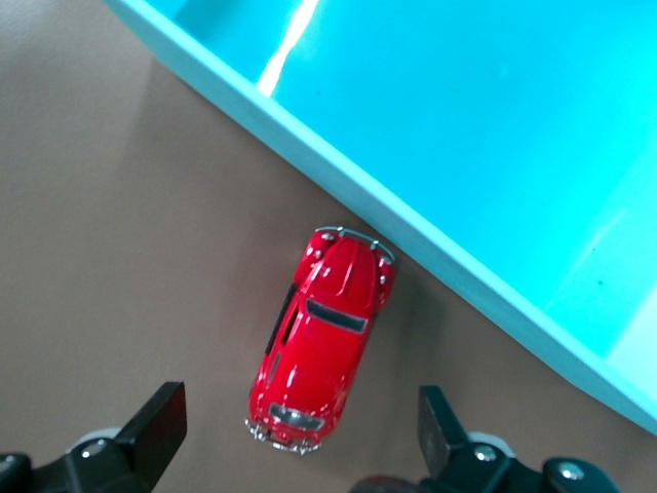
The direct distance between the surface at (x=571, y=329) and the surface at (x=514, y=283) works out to 4.2 cm.
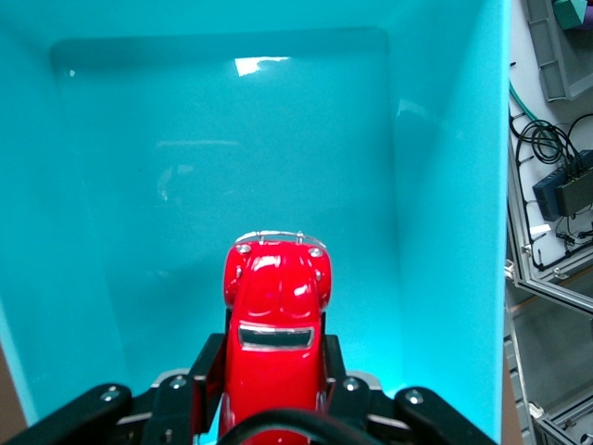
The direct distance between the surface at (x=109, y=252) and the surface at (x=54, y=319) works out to 5.0 cm.
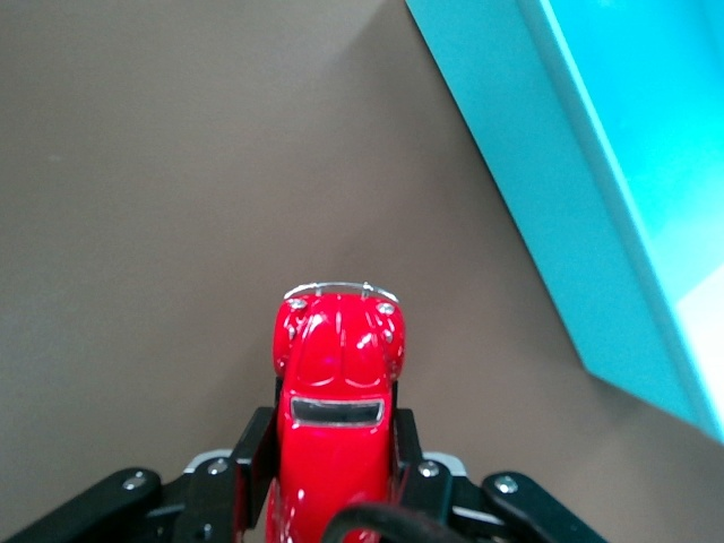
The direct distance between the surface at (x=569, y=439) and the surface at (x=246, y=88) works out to 33.5 cm.
